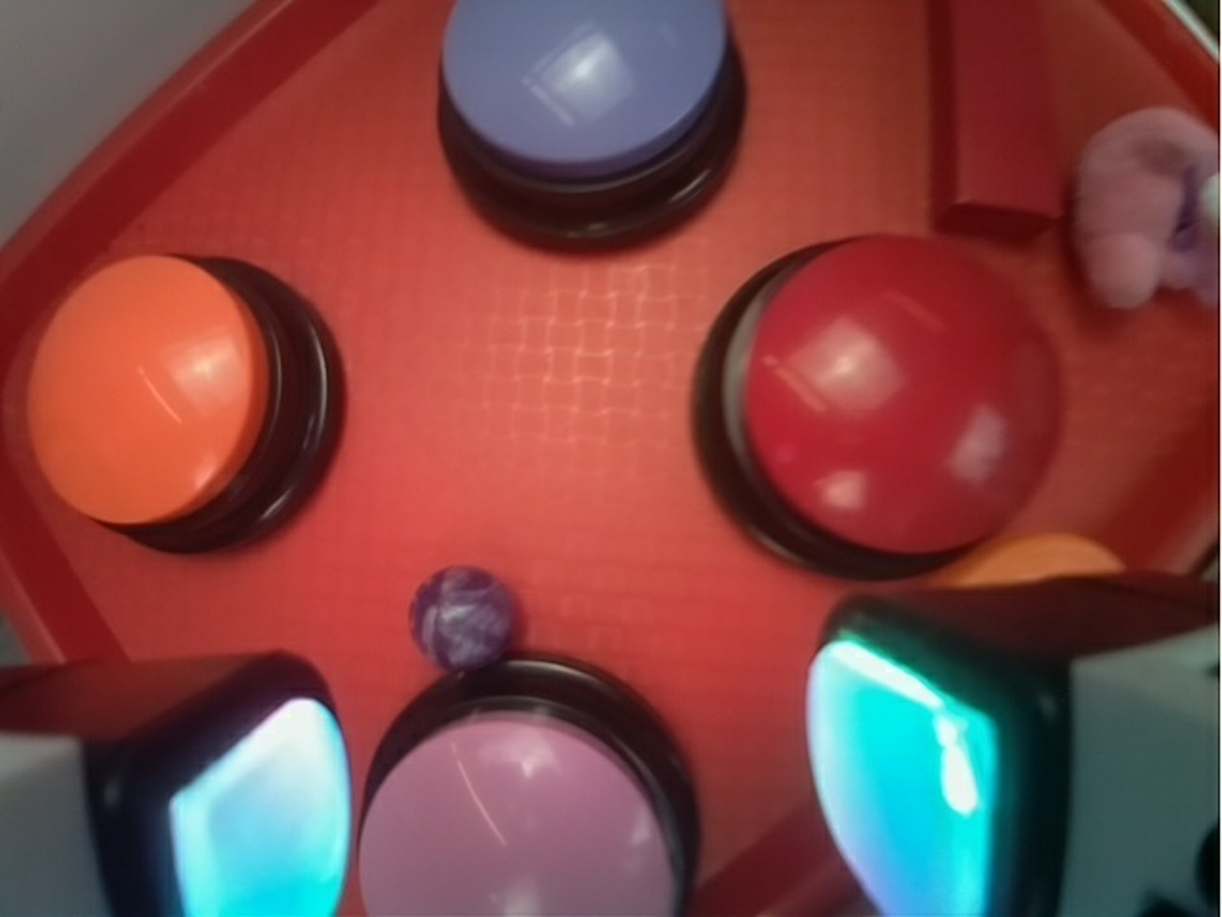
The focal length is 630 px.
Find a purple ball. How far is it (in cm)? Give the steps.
Position in the image: (461, 616)
Endpoints: (411, 618), (514, 618)
Apparent size = 514 − 411 = 103 px
True size ≈ 2.4 cm
Distance = focal length × true size / apparent size = 630 × 2.4 / 103 = 14.7 cm
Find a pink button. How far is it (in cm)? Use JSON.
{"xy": [518, 824], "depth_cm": 13.2}
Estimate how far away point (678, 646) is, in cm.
16.2
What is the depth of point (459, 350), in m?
0.176
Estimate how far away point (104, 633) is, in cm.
17.7
